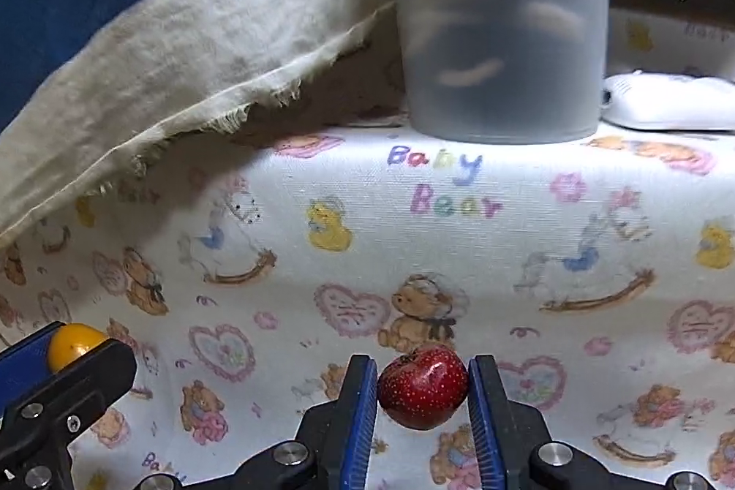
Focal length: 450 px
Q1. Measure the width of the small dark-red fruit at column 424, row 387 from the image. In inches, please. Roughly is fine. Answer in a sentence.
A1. In reality, the small dark-red fruit at column 424, row 387 is 1 in wide.

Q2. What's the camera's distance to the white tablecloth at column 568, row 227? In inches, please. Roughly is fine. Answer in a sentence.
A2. Along the camera's viewing axis, the white tablecloth at column 568, row 227 is 5 in out.

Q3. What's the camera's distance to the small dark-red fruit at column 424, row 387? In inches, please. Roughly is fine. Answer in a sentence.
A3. The small dark-red fruit at column 424, row 387 sits 4 in from the camera.

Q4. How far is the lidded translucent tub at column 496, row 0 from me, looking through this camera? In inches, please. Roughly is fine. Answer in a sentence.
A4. The depth of the lidded translucent tub at column 496, row 0 is 5 in.

